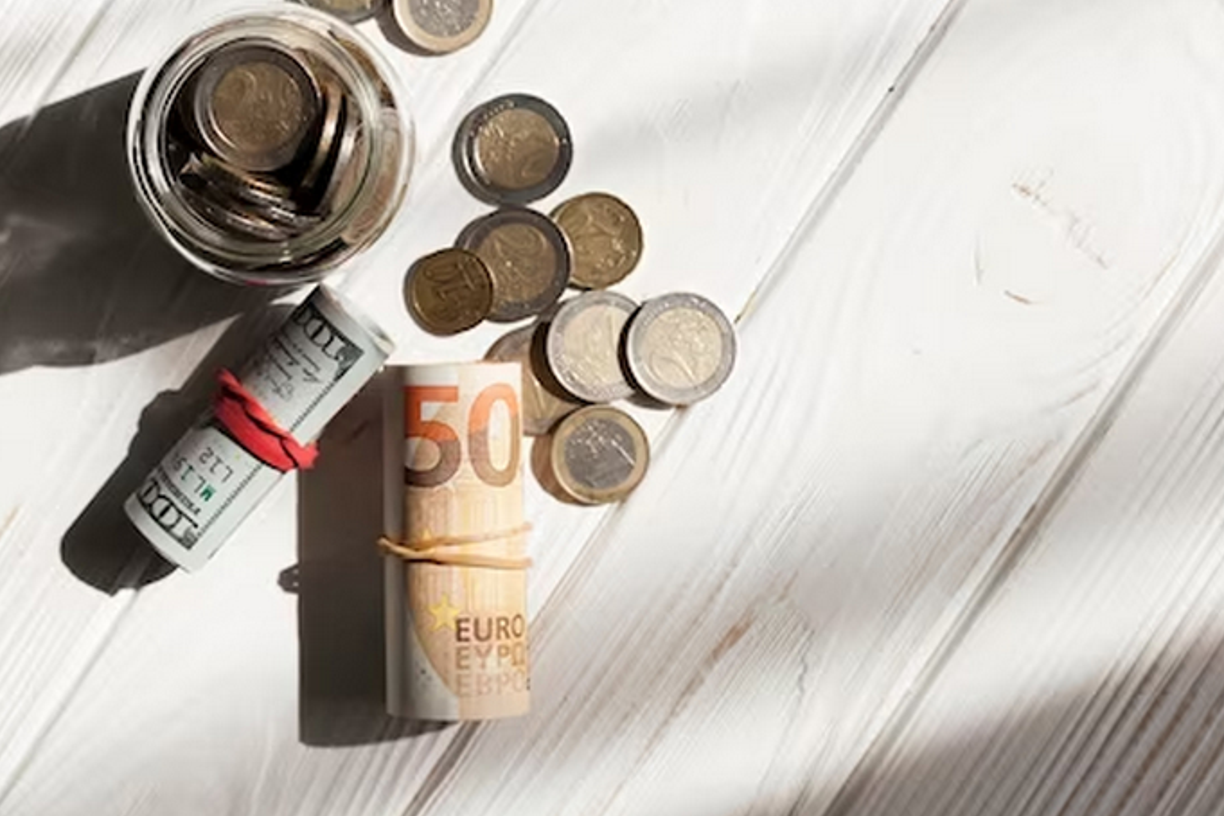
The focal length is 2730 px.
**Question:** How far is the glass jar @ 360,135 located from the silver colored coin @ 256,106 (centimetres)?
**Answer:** 2.1 cm

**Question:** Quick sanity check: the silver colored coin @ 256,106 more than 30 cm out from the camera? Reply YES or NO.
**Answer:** YES

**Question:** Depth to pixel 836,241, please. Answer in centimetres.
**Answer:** 58.1 cm

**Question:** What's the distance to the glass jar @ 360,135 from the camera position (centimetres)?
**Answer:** 54.1 cm

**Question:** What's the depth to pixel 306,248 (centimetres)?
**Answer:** 54.1 cm

